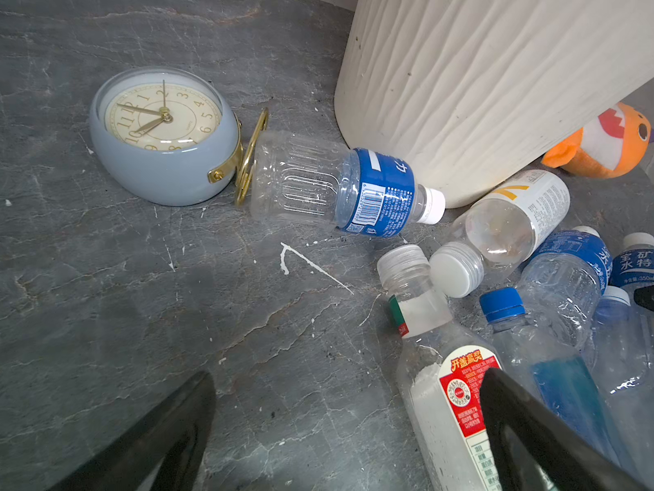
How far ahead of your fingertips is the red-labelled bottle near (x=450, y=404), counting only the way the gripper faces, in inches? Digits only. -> 1.4
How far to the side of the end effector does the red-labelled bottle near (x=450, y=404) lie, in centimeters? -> 5.8 to the right
